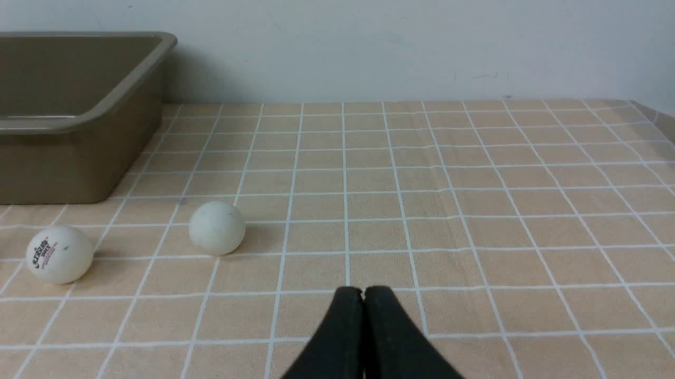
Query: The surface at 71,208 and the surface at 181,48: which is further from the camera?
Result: The surface at 181,48
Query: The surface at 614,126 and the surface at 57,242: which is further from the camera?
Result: The surface at 614,126
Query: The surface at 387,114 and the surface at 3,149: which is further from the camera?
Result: The surface at 387,114
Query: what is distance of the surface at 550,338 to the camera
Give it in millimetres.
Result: 295 millimeters
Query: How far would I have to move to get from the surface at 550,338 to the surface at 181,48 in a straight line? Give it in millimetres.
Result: 478 millimeters
